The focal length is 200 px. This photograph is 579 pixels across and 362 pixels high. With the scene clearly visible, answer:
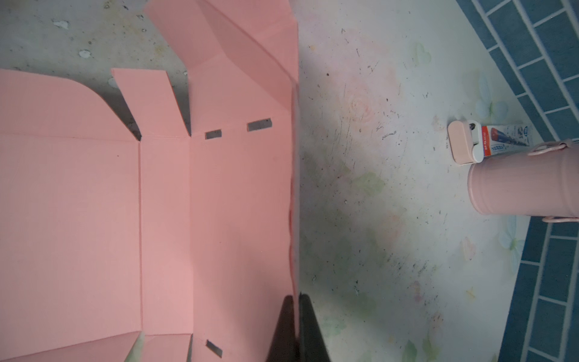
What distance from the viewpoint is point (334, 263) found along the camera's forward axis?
236 millimetres

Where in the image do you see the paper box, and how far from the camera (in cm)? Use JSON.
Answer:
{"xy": [93, 204], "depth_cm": 14.7}

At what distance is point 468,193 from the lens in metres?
0.343

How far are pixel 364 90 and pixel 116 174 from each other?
277 mm

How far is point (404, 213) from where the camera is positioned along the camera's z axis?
11.17 inches

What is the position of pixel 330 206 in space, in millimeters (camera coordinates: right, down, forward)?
(43, 19, 238)

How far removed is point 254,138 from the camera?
0.398 ft

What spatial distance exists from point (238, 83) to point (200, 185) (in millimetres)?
77

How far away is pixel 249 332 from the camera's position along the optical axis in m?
0.125

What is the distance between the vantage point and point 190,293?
16.5 cm

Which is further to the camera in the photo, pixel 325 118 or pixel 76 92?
pixel 325 118

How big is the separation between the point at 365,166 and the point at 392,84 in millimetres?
125

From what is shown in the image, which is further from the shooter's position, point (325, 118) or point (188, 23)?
point (325, 118)

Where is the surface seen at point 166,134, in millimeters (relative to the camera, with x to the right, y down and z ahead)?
(-102, -41, 164)

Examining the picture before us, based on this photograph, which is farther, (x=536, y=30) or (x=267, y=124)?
(x=536, y=30)

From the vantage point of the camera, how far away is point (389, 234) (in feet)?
0.887

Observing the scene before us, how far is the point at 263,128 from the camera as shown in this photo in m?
0.120

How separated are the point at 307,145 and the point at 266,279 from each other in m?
0.152
